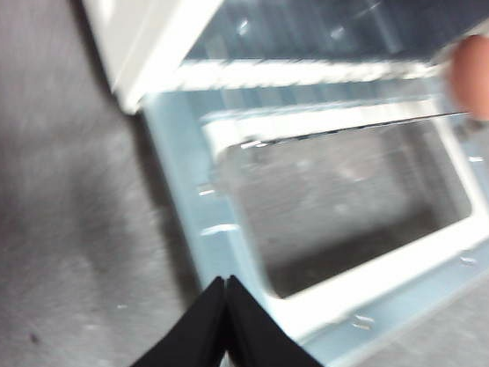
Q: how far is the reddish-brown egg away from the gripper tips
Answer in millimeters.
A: 262 millimeters
